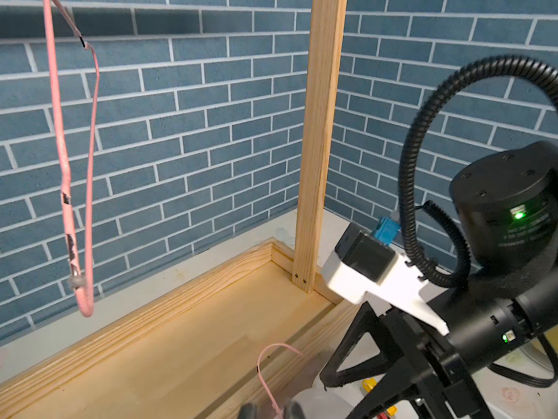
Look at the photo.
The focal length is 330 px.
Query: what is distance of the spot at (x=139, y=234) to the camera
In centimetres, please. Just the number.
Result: 67.1
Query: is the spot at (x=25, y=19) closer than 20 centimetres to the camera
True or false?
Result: false
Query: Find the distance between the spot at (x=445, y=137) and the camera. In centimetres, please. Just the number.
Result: 72.8
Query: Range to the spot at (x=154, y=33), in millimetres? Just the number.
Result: 555
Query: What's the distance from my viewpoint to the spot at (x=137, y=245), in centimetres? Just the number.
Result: 67.7
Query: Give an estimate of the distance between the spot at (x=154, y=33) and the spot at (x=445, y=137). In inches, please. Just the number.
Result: 24.1
